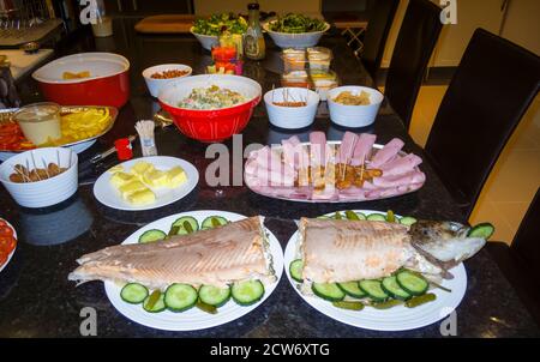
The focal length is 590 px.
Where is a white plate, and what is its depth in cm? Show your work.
Location: (395, 313)
Edge pixels: (294, 289), (455, 308)
Apparent size = sqrt((455 - 294)^2 + (308 - 289)^2) = 162 px
Physical size: about 25.0 cm
Distance from the camera = focal length * physical size / apparent size = 590 * 25.0 / 162 = 91.0 cm
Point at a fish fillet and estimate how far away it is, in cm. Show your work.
Location: (184, 258)
Edge pixels: (69, 277), (265, 251)
Apparent size = sqrt((265 - 69)^2 + (277 - 251)^2) = 198 px
Physical size: about 32.2 cm
Distance from the camera = focal length * physical size / apparent size = 590 * 32.2 / 198 = 95.9 cm
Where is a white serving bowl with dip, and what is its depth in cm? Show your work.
Location: (354, 110)
Edge pixels: (329, 109), (382, 102)
Apparent size = sqrt((382 - 329)^2 + (109 - 102)^2) = 53 px
Physical size: about 12.5 cm
Distance from the camera = focal length * physical size / apparent size = 590 * 12.5 / 53 = 139.2 cm
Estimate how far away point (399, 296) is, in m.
0.929
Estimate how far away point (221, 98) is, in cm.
133.3
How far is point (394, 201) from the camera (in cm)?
115.4
